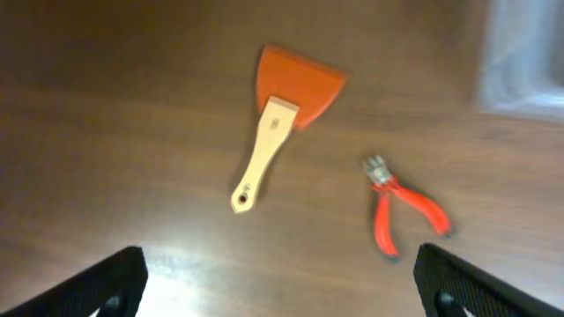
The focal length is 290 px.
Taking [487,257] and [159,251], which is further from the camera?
[159,251]

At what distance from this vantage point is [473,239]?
279 mm

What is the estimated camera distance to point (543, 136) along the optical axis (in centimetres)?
26.8

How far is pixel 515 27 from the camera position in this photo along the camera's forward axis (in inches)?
10.79

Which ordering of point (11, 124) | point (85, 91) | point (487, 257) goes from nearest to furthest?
1. point (487, 257)
2. point (85, 91)
3. point (11, 124)

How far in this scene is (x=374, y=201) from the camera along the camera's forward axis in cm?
29.9

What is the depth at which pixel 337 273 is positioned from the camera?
1.005ft

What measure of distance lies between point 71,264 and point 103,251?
0.055 meters

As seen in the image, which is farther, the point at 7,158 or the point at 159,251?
the point at 7,158

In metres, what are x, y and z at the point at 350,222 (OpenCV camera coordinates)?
(0.071, 0.067, 0.304)

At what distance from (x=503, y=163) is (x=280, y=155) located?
22.2 centimetres

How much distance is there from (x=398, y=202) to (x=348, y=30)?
19.1 cm

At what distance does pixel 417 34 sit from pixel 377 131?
10.7 cm

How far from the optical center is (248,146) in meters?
0.329

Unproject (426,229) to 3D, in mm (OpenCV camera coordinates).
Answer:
(145, 71, 288)

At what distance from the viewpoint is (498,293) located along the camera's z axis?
2.42 inches

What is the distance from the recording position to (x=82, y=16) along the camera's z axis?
38.2 centimetres

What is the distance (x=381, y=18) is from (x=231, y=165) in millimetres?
229

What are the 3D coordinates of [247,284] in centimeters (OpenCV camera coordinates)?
(-4.1, 14.4, 32.7)

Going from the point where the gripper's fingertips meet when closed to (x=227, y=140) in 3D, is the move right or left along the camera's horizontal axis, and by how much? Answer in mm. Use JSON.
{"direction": "left", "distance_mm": 64}

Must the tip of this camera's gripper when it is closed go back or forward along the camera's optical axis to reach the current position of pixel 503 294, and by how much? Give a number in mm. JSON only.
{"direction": "back", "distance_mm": 34}

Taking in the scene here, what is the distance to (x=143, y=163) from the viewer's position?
1.173ft

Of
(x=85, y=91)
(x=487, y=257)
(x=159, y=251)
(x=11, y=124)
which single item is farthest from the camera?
(x=11, y=124)

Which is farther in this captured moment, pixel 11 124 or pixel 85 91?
pixel 11 124

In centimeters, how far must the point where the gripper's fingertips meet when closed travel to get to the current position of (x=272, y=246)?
23.6

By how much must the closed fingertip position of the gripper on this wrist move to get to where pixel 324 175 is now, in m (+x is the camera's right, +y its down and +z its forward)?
(0.046, -0.016, 0.215)

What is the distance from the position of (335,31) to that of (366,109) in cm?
9.3
